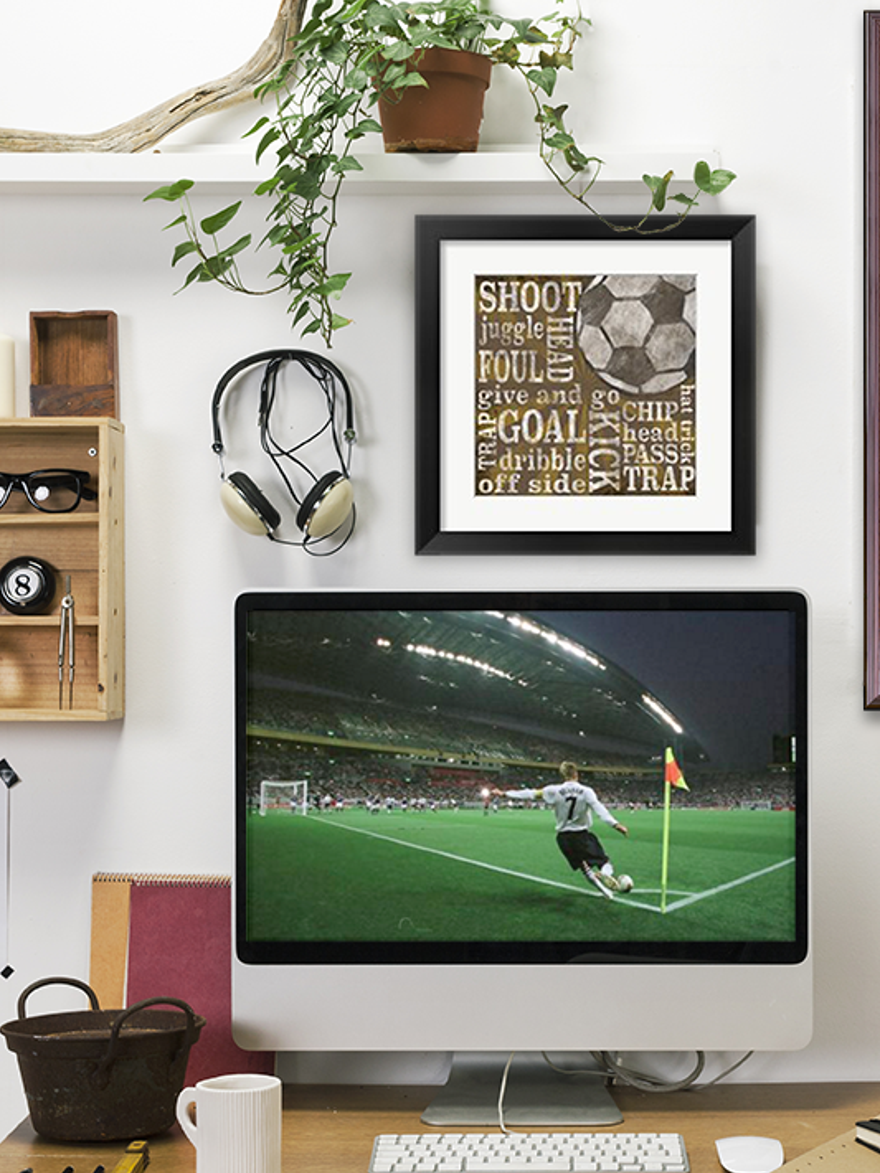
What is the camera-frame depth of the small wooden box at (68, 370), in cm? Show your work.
Opposite edges: (73, 311), (73, 416)
Physical size across the view ~ 13.1 cm
Size in pixels = 416 - 311 = 105 px
Focal length ~ 1490 px
Depth = focal length * physical size / size in pixels = 1490 * 13.1 / 105 = 185.9 cm
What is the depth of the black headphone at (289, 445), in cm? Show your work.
Opposite edges: (285, 349), (285, 545)
Physical size across the view ~ 24.4 cm
Size in pixels = 545 - 349 = 196 px
Depth = focal length * physical size / size in pixels = 1490 * 24.4 / 196 = 185.5 cm
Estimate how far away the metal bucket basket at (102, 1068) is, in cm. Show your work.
Opposite edges: (0, 1030), (200, 1030)
Physical size across the view ~ 21.5 cm
Size in pixels = 200 - 0 = 200 px
Depth = focal length * physical size / size in pixels = 1490 * 21.5 / 200 = 160.2 cm
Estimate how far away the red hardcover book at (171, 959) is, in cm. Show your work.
Opposite edges: (186, 875), (186, 1083)
Physical size across the view ~ 25.1 cm
Size in pixels = 1083 - 875 = 208 px
Depth = focal length * physical size / size in pixels = 1490 * 25.1 / 208 = 179.8 cm
